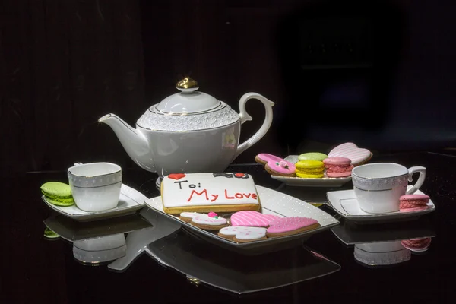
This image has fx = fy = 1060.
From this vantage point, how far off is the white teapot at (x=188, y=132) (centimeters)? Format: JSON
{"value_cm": 161.4}
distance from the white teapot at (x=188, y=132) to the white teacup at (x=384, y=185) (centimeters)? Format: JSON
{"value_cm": 32.0}
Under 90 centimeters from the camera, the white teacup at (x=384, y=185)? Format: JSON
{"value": false}
